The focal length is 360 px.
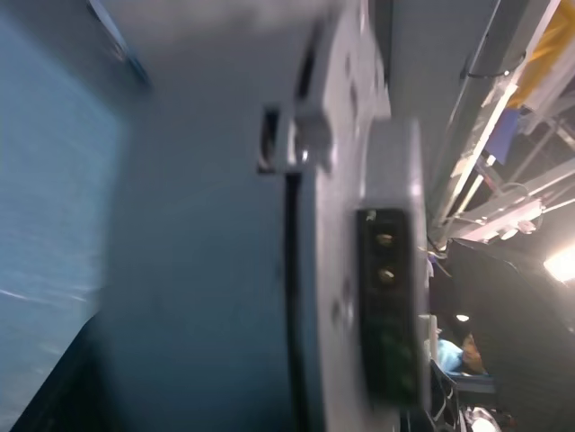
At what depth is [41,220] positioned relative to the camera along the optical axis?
0.212m

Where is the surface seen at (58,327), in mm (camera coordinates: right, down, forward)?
(-122, 57, 183)

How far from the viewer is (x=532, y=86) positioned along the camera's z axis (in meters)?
0.460

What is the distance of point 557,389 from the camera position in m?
0.061

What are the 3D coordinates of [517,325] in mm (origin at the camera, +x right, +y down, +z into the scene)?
(46, 21, 70)

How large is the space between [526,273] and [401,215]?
37mm

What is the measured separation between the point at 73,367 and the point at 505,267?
91mm

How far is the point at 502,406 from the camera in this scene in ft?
0.249

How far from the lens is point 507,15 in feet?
0.940

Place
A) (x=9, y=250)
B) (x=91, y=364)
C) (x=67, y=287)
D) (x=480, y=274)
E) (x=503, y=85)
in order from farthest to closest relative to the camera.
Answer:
(x=503, y=85) → (x=67, y=287) → (x=9, y=250) → (x=480, y=274) → (x=91, y=364)

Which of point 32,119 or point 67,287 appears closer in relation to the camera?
point 67,287

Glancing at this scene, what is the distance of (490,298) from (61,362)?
9.0cm

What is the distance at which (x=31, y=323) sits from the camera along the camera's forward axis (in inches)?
6.63

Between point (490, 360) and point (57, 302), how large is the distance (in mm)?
206

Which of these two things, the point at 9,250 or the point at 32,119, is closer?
the point at 9,250

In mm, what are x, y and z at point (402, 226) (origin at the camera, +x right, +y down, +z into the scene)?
(20, 1, 61)

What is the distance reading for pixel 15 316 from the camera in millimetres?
162

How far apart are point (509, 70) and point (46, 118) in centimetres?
42.7

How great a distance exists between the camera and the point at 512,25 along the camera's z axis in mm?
289

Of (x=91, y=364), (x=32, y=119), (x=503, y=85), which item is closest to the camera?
(x=91, y=364)

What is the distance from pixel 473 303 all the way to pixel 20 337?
0.188 meters

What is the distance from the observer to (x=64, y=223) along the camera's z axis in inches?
9.10

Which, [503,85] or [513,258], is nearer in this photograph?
[513,258]
